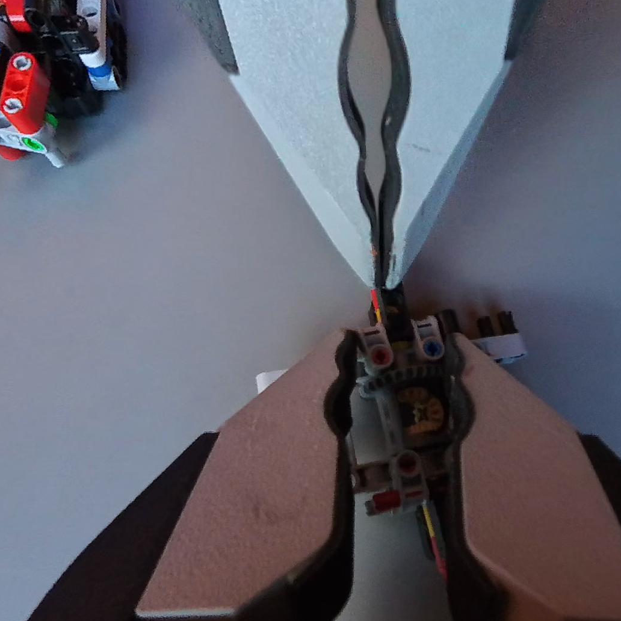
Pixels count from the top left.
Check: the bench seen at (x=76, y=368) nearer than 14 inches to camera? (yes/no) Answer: yes
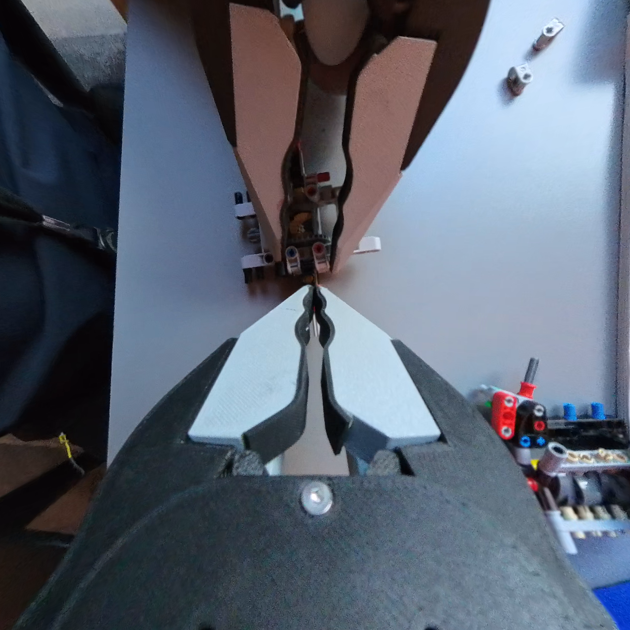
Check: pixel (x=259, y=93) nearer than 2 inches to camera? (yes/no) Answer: no
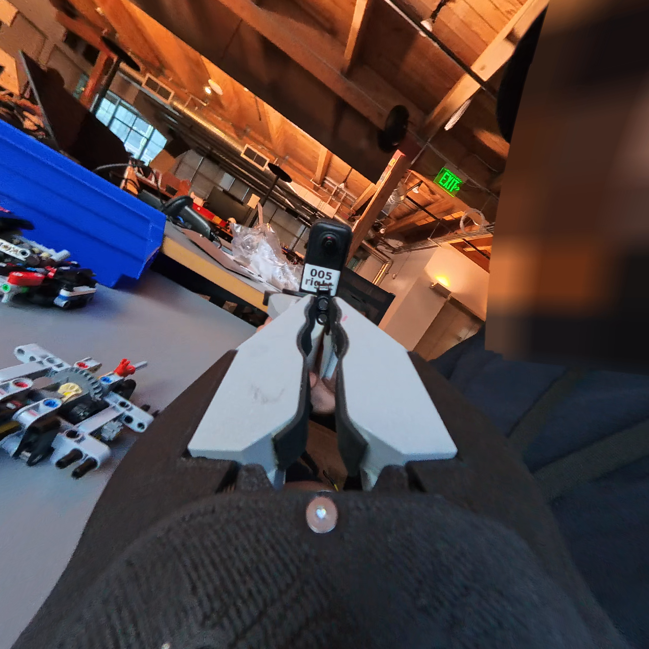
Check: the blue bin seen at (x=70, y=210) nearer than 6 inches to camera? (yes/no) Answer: no
